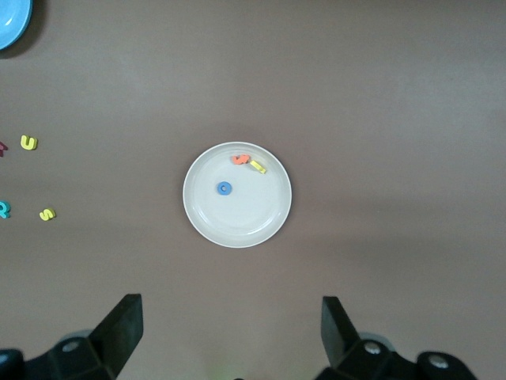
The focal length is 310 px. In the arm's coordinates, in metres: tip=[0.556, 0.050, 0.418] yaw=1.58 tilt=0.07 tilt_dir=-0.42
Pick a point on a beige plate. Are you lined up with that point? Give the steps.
Beige plate: at (237, 226)
Spot straight below the gripper: (253, 183)
Error right in the picture ≈ -0.032 m
Error up in the picture ≈ -0.084 m
Picture right, in the arm's axes = (cos(yaw), sin(yaw)) = (cos(1.58), sin(1.58)) = (-0.009, 1.000)
Picture up, in the arm's axes = (-sin(yaw), cos(yaw)) = (-1.000, -0.009)
Move = error right · picture right + error up · picture up = -0.032 · (-0.009, 1.000) + (-0.084) · (-1.000, -0.009) = (0.084, -0.031) m
Target = tip + move = (0.556, 0.050) + (0.084, -0.031) = (0.640, 0.019) m
Distance to move = √(0.084² + (-0.031)²) = 0.090 m
Lined up (within 0.02 m)? 0.090 ≥ 0.02, so no
